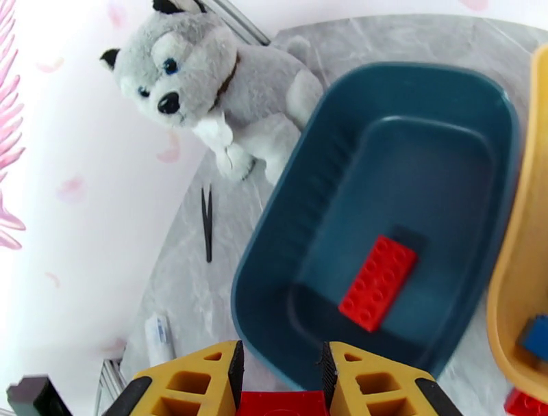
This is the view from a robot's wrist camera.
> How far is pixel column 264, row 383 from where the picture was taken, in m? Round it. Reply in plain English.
The z-distance from the camera to pixel column 264, row 383 is 0.24 meters.
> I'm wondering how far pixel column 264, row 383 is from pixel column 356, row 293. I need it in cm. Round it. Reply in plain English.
The Euclidean distance from pixel column 356, row 293 to pixel column 264, row 383 measures 13 centimeters.
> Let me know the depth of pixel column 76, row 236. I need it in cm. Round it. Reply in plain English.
The depth of pixel column 76, row 236 is 39 centimeters.
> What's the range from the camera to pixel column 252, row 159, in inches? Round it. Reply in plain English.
In camera coordinates, pixel column 252, row 159 has a depth of 14 inches.
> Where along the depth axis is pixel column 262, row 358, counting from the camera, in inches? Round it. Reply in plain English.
The depth of pixel column 262, row 358 is 7 inches.
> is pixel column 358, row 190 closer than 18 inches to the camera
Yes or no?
Yes.
